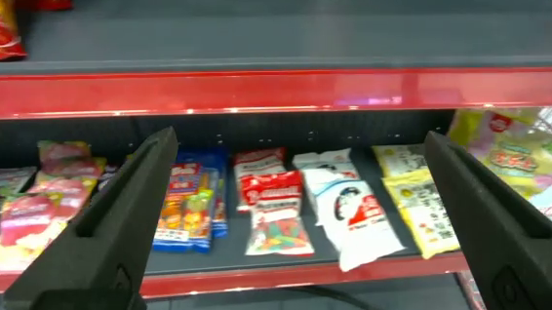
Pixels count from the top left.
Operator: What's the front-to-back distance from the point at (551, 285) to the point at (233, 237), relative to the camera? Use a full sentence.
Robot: How much farther the point at (233, 237) is than the point at (551, 285) from the camera: 48 cm.
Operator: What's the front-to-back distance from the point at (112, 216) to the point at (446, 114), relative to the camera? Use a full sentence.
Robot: How much farther the point at (446, 114) is than the point at (112, 216) from the camera: 56 cm.
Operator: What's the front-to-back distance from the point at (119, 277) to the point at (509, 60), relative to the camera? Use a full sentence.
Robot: How much farther the point at (509, 60) is than the point at (119, 277) from the camera: 20 cm.
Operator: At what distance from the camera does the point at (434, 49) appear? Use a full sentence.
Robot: The z-distance from the camera to the point at (434, 49) is 29 cm.
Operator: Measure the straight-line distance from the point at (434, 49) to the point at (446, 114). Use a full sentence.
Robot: Going straight from the point at (434, 49) to the point at (446, 114) covers 41 cm.
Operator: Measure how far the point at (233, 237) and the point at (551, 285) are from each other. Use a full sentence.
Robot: The estimated distance from the point at (551, 285) to the point at (233, 237) is 51 cm.
